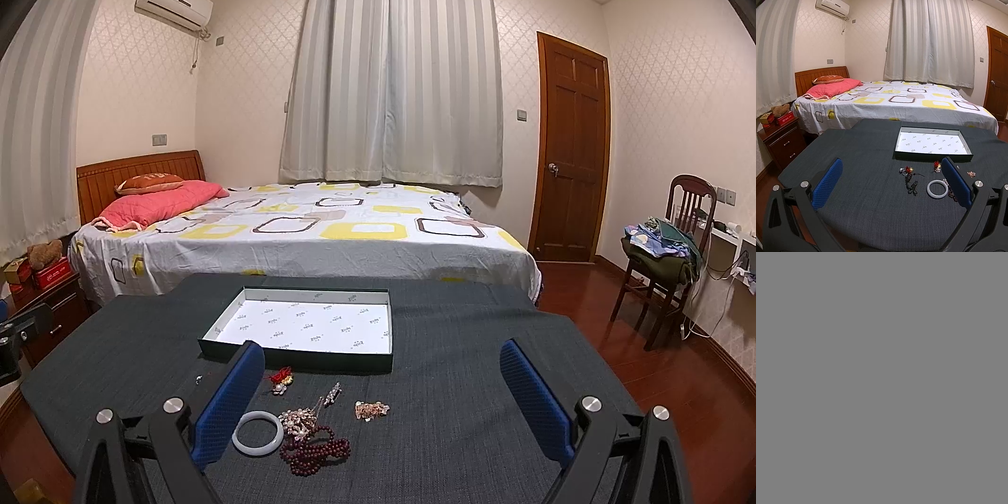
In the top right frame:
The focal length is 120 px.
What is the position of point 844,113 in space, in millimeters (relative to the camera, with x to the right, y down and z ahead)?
(-305, -103, 945)

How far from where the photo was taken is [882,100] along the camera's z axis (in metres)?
0.99

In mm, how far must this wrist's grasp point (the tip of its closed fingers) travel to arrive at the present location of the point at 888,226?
233

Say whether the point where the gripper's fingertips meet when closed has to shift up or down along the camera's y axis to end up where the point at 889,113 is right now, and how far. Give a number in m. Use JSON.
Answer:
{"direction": "up", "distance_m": 0.123}

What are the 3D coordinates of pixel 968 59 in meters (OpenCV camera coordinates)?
(1.501, -1.187, 1.448)

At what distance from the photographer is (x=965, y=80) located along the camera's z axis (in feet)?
5.35

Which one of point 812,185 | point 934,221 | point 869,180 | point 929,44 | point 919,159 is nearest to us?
point 812,185

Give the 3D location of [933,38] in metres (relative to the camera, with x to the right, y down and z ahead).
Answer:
(0.835, -1.494, 1.495)

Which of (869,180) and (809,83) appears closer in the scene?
(869,180)

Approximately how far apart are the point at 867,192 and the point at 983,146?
1.893ft

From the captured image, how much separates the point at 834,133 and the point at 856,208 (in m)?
0.46

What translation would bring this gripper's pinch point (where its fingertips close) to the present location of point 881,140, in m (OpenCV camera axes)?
(-0.016, 0.034, 0.443)

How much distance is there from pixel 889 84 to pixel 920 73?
597 mm

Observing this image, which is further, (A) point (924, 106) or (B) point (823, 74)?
(B) point (823, 74)

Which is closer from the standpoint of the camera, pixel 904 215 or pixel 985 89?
pixel 904 215

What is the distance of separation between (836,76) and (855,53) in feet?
3.11

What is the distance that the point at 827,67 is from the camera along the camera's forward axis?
1.74 m

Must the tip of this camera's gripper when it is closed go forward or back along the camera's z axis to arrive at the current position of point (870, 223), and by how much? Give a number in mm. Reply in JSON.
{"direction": "forward", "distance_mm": 97}

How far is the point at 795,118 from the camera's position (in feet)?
3.21

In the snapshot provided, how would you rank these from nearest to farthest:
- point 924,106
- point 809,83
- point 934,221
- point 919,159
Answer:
point 934,221
point 919,159
point 924,106
point 809,83

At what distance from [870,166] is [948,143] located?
37.4cm

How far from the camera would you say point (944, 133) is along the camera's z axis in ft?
1.87

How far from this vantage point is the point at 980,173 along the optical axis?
1.010ft

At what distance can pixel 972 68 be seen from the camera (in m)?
1.50

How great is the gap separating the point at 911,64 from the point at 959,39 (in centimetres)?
104.9

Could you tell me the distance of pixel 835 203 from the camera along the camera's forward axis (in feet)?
0.91

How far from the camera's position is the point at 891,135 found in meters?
0.61
